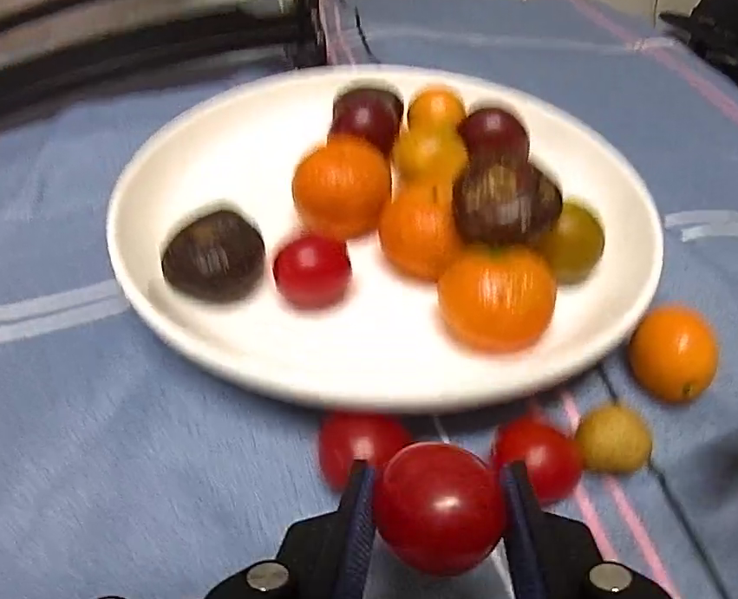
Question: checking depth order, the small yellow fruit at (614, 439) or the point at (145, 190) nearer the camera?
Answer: The small yellow fruit at (614, 439).

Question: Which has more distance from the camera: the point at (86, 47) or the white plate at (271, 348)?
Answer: The point at (86, 47).

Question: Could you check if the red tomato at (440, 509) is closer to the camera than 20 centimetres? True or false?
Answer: True.

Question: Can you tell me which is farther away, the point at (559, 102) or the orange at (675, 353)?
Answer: The point at (559, 102).

